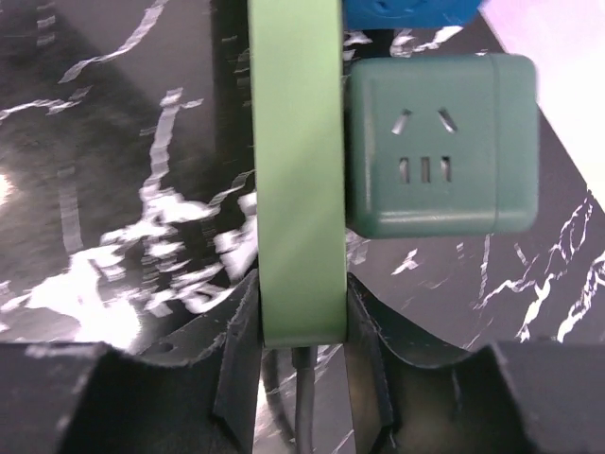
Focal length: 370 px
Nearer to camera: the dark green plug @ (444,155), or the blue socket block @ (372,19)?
dark green plug

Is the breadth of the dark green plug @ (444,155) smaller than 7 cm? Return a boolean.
true

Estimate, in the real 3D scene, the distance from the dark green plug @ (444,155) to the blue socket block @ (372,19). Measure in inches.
3.0

